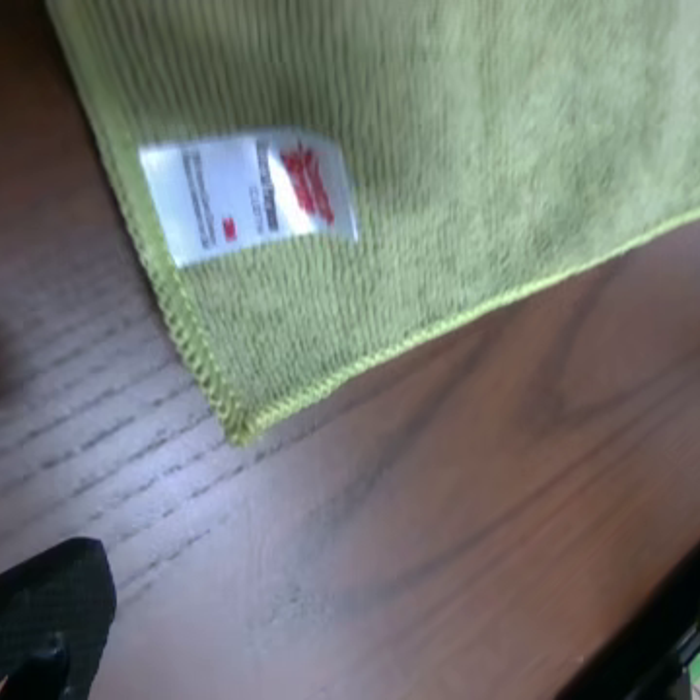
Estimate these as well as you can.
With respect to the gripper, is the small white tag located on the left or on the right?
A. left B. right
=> A
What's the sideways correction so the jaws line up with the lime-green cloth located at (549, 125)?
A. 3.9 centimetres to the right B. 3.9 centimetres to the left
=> A
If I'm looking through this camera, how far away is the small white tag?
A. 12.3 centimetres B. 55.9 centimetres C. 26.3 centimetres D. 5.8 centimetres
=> A
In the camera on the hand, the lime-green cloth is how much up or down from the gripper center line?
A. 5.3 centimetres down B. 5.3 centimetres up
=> B
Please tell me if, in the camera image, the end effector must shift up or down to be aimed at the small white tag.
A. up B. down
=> A
